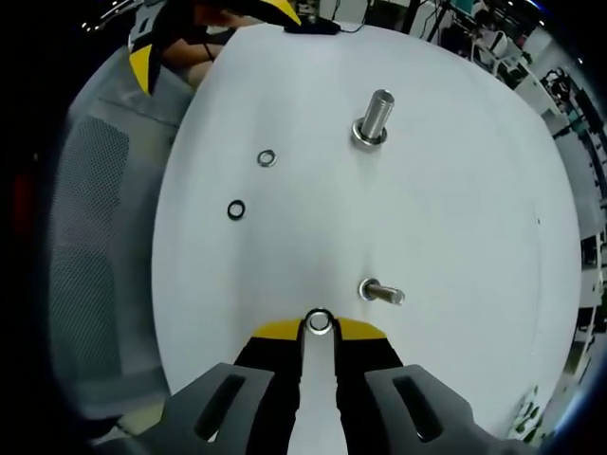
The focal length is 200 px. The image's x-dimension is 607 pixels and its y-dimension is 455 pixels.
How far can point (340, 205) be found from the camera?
6.97 inches

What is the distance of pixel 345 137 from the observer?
191 mm

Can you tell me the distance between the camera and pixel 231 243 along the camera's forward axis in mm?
169

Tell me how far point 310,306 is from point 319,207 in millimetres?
86

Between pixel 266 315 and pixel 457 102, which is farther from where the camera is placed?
pixel 457 102

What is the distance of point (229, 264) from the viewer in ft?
0.544

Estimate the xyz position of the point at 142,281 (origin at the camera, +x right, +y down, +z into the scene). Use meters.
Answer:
(-0.189, 0.055, 0.163)

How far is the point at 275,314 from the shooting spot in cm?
15.9

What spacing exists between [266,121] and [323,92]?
0.273ft

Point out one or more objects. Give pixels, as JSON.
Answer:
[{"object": "small silver ring washer", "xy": [320, 321]}]

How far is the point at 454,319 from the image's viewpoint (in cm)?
15.7

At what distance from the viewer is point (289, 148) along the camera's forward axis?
0.187 metres

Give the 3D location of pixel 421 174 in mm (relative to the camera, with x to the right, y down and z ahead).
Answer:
(118, -61, 185)

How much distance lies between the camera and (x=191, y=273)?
16.3 cm

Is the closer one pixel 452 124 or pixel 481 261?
pixel 481 261

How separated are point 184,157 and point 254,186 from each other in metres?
0.102

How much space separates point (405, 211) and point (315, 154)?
0.337 ft

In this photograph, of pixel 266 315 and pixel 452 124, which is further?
pixel 452 124
